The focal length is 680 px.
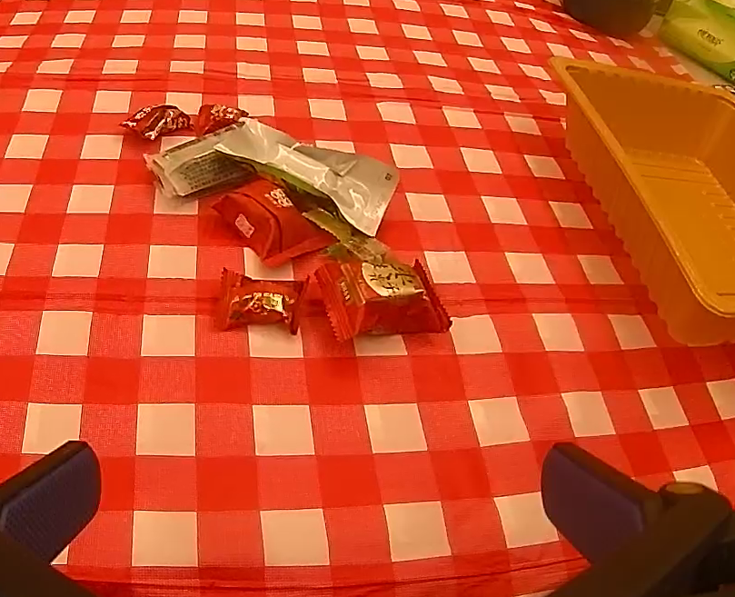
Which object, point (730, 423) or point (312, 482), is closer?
point (312, 482)

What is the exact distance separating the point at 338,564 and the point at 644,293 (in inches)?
10.98

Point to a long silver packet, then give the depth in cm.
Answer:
[276,168], 40.4 cm

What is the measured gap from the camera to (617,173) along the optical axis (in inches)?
17.36

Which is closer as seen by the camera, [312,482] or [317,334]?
[312,482]

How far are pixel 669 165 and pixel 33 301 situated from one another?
51.8cm

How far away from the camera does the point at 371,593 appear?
0.272m

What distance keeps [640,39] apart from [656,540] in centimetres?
83.6

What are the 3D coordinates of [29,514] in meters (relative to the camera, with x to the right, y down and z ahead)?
(-0.057, 0.038, 0.102)

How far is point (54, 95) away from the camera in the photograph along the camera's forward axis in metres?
0.464

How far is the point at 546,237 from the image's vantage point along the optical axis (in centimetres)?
45.4

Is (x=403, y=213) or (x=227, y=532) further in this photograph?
(x=403, y=213)

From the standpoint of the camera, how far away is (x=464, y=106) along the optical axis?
55.0 cm

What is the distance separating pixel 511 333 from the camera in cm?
38.5

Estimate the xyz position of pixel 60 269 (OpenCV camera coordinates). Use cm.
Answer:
(-17.3, -1.6, 35.6)

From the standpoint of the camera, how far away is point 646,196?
1.307ft

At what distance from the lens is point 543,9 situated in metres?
0.761

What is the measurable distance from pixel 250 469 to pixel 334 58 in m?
0.399
